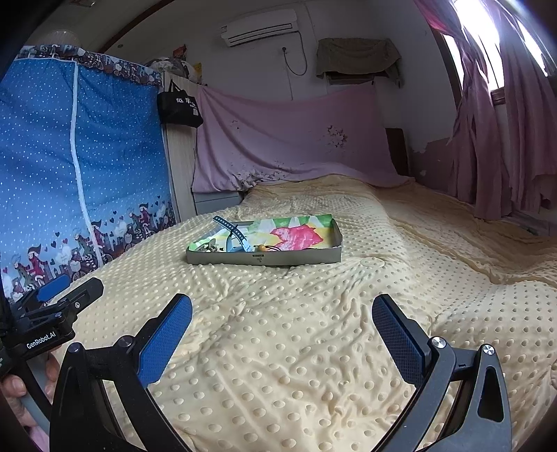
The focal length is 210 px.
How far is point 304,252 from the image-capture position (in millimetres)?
409

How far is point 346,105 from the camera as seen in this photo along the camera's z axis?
162.5 cm

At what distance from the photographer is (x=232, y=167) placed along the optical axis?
165.9 centimetres

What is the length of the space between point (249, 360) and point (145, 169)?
1322 mm

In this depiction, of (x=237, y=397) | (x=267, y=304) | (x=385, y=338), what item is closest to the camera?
(x=385, y=338)

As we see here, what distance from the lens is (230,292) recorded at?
0.352 m

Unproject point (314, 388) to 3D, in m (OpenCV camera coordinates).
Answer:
(0.034, 0.152, 0.169)

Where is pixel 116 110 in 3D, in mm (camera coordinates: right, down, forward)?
(-956, -729, 812)

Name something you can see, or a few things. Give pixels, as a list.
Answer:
- cord (274, 248)

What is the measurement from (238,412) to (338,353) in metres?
0.126

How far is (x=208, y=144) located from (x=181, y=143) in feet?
0.824

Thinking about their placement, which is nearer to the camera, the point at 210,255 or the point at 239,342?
the point at 239,342

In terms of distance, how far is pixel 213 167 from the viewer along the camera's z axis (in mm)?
1672

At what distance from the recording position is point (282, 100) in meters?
1.744

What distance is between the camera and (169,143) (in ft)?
4.556

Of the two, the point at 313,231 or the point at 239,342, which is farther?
the point at 313,231

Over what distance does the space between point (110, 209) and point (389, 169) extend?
2045mm

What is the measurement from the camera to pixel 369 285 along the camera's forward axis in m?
0.316
